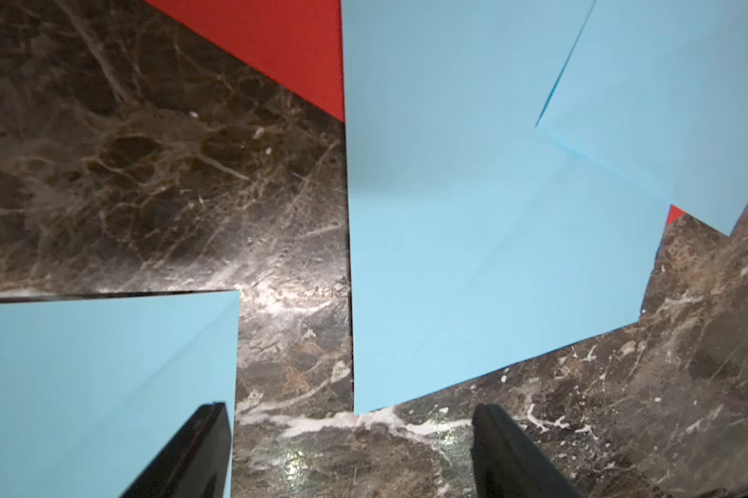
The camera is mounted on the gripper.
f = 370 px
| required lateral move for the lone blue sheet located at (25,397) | left |
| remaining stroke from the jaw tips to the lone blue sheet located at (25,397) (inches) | 0.9 |
